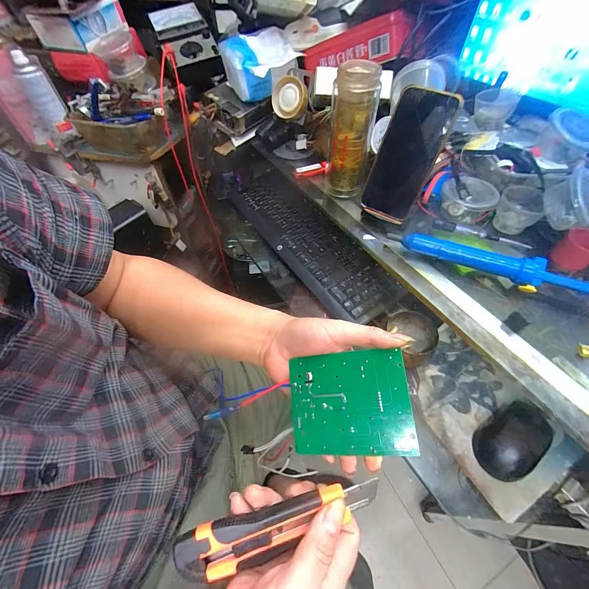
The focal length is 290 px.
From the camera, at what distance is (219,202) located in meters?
0.71

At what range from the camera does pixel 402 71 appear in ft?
1.61

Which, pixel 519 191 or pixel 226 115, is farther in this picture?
pixel 226 115

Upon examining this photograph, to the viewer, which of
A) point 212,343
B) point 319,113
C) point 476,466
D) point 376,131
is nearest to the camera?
point 212,343

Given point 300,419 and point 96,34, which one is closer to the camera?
point 300,419

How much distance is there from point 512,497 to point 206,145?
31.48 inches

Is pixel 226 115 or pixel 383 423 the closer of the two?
pixel 383 423

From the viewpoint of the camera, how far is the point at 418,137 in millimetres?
406

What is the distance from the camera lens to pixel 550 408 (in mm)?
296

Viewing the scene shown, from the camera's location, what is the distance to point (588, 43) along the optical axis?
41.8 cm

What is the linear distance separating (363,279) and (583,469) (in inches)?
15.27

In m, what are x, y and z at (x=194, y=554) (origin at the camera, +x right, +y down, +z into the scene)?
(-0.079, 0.205, 0.226)

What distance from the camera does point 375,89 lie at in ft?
1.25

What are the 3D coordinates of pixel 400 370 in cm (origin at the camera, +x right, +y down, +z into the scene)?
(9.7, 7.0, 26.3)

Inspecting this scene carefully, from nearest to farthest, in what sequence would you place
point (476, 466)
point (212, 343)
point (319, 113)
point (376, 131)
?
point (212, 343), point (476, 466), point (376, 131), point (319, 113)

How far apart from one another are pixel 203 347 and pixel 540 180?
1.789ft

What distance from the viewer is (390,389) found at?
0.26m

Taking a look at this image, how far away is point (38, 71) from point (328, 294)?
68.7cm

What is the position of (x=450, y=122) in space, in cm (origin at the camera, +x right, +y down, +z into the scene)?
(20.6, -22.8, 38.0)

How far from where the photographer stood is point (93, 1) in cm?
54.0

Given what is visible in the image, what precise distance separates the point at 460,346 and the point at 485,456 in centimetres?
15.9

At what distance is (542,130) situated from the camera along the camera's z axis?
459 mm

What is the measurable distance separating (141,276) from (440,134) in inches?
17.11
